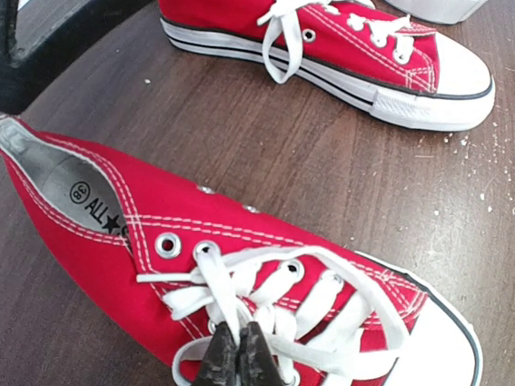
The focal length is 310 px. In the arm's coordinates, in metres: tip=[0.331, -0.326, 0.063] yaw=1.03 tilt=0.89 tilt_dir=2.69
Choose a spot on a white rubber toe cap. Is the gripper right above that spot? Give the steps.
White rubber toe cap: at (464, 74)
Spot straight below the gripper: (238, 335)
Offset right in the picture: about 0.135 m
Offset up in the picture: about 0.125 m
Picture right, in the arm's axes = (cos(yaw), sin(yaw)) = (cos(1.03), sin(1.03)) = (0.515, 0.857)
Picture up, in the arm's axes = (-sin(yaw), cos(yaw)) = (-0.857, 0.515)
Move = offset right * picture right + offset up * picture up = 0.135 * (0.515, 0.857) + 0.125 * (-0.857, 0.515) = (-0.038, 0.180) m
New position = tip + move = (0.331, -0.326) + (-0.038, 0.180) = (0.293, -0.146) m
Length of the move = sqrt((-0.038)^2 + 0.180^2) = 0.184 m
Lined up (within 0.02 m)? 0.184 >= 0.02, so no
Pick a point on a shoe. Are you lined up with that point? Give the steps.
Shoe: at (387, 64)
Spot straight below the gripper: (238, 335)
Offset right in the picture: about 0.082 m
Offset up in the picture: about 0.130 m
Picture right, in the arm's axes = (cos(yaw), sin(yaw)) = (cos(1.03), sin(1.03)) = (0.515, 0.857)
Picture up, in the arm's axes = (-sin(yaw), cos(yaw)) = (-0.857, 0.515)
Move = offset right * picture right + offset up * picture up = 0.082 * (0.515, 0.857) + 0.130 * (-0.857, 0.515) = (-0.069, 0.137) m
New position = tip + move = (0.331, -0.326) + (-0.069, 0.137) = (0.262, -0.189) m
Length of the move = sqrt((-0.069)^2 + 0.137^2) = 0.153 m
Lined up (within 0.02 m)? 0.153 >= 0.02, so no
